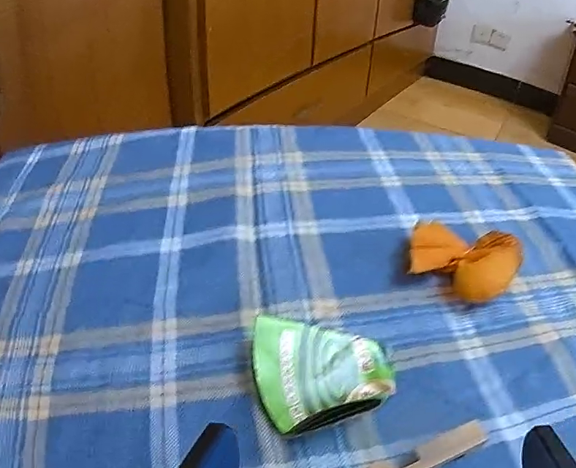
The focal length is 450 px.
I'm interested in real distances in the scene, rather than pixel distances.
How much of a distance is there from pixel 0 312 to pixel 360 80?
1385 mm

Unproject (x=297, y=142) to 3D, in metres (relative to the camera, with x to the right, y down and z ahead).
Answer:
(0.006, -0.075, 0.367)

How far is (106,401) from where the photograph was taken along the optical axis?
0.187 meters

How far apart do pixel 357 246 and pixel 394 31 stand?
1513 millimetres

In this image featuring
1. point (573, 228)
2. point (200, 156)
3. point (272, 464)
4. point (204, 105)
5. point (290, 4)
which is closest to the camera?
point (272, 464)

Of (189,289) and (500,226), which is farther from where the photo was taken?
(500,226)

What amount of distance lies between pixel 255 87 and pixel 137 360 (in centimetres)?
85.7

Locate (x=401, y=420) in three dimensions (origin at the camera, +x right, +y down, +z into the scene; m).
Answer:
(0.047, 0.079, 0.175)

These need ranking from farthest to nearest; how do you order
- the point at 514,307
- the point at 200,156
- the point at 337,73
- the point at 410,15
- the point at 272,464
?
the point at 410,15 > the point at 337,73 > the point at 200,156 > the point at 514,307 > the point at 272,464

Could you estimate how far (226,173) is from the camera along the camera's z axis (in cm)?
32.9

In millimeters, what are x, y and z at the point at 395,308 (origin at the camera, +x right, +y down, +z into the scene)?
(56, 38, 226)

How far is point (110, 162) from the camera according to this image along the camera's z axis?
0.352m

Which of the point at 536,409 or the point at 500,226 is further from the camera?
the point at 500,226

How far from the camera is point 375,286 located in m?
0.240

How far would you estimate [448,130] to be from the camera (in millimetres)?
1640

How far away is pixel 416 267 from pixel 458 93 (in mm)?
2006

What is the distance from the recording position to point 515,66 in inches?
73.05

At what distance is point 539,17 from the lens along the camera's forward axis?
1.656 metres

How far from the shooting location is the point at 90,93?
698mm

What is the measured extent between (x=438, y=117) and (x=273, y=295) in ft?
5.616

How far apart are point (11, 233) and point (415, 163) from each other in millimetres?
314

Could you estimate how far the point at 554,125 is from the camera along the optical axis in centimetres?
157.8

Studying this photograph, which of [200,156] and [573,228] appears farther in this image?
[200,156]
